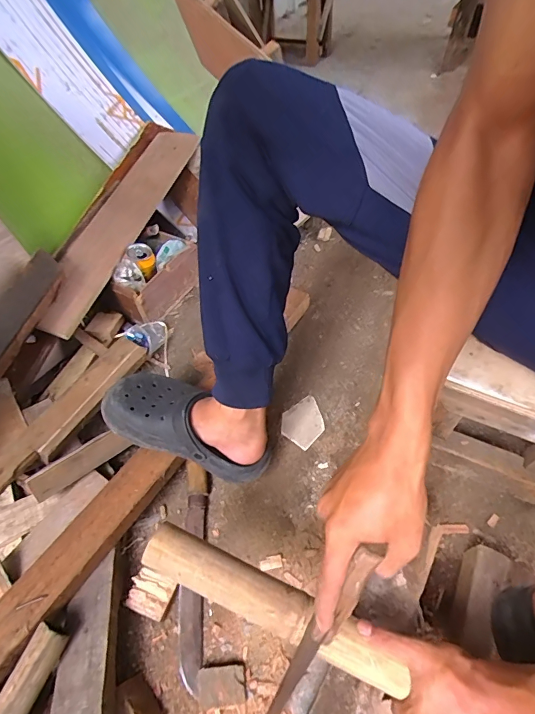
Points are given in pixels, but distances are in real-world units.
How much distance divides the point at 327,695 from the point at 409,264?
0.44 metres

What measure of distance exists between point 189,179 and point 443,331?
87.9cm

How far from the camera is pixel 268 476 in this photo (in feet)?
2.20

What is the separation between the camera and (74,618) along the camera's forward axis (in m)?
0.52

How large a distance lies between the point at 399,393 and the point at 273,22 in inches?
99.70

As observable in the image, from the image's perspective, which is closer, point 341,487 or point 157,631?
point 341,487

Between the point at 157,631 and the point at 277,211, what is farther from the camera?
the point at 157,631

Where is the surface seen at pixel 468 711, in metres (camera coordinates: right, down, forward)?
(0.178, 0.315, 0.356)

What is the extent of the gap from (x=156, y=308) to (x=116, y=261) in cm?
13.2

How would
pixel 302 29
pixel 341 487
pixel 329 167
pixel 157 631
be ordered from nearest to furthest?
1. pixel 341 487
2. pixel 329 167
3. pixel 157 631
4. pixel 302 29

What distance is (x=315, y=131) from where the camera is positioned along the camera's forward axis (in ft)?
1.34

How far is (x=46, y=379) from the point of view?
2.599ft

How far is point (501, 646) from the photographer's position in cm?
40.4

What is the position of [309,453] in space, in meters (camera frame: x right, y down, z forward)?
(0.073, 0.168, 0.701)

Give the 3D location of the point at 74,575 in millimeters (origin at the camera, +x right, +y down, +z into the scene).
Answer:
(-251, 285, 522)

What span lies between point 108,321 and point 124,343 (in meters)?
0.08

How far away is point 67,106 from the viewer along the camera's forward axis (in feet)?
2.95

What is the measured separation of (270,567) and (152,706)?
8.41 inches

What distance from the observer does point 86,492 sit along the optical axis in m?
0.63

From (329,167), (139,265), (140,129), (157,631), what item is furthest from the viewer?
(140,129)

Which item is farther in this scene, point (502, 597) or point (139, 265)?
point (139, 265)

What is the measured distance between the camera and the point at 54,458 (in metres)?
0.66

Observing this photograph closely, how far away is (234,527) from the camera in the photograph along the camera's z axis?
24.79 inches
